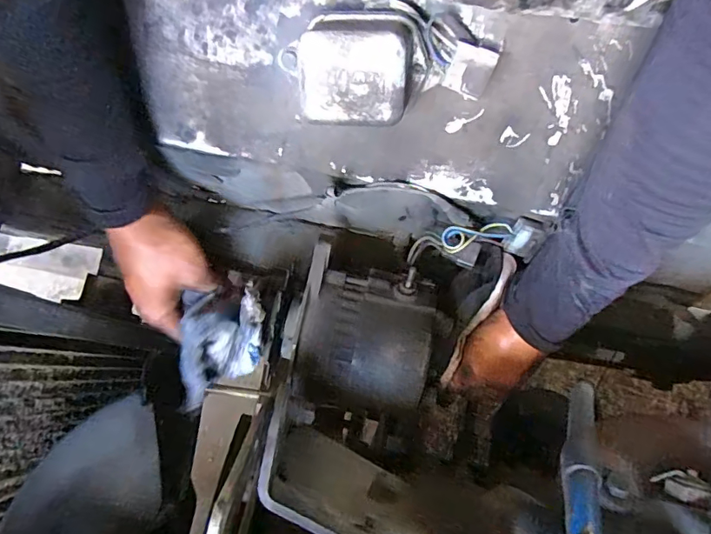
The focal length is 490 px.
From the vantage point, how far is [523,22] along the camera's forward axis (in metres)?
0.324

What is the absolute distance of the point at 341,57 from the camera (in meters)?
0.276

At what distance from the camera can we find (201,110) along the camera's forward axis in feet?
1.243

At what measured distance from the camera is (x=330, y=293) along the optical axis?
1.319 ft

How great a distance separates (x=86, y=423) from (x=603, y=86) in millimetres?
410

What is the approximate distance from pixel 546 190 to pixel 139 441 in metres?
0.357

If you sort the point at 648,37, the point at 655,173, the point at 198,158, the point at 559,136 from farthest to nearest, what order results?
1. the point at 198,158
2. the point at 559,136
3. the point at 648,37
4. the point at 655,173

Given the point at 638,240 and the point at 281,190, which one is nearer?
the point at 638,240

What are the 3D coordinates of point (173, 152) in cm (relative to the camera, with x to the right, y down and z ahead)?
(-15.0, -9.4, 40.4)

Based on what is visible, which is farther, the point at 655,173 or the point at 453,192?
the point at 453,192

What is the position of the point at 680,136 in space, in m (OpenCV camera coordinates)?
(0.170, -0.069, 0.257)

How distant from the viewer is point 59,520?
30.4 cm

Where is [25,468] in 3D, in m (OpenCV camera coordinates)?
(-0.235, 0.143, 0.349)

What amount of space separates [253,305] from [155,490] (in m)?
0.163

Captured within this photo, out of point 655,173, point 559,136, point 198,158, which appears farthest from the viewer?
point 198,158

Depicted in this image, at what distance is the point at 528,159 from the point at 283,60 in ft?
0.639

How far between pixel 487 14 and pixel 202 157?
0.238m

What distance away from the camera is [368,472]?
1.190 ft

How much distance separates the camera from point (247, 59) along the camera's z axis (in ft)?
1.179

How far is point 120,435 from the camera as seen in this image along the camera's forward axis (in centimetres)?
34.2

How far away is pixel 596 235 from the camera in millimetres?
307

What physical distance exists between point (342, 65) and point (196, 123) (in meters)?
0.158

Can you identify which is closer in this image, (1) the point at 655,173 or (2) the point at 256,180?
(1) the point at 655,173
